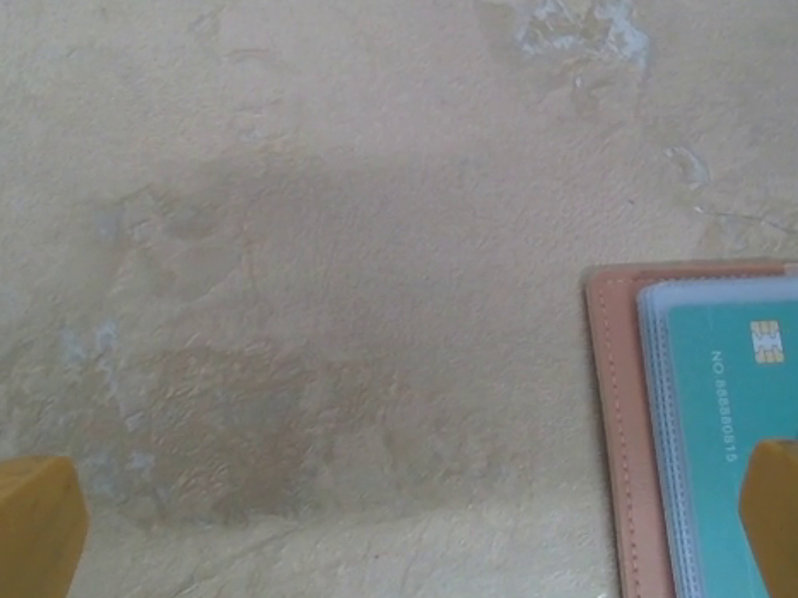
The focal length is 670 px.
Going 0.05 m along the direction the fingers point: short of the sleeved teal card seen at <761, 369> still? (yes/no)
Yes.
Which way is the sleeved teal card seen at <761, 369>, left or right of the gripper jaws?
right
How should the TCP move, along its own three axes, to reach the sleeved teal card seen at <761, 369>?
Right by 0.092 m / down by 0.034 m / forward by 0.069 m.
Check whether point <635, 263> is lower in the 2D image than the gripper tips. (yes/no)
No.
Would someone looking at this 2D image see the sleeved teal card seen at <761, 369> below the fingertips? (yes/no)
No.
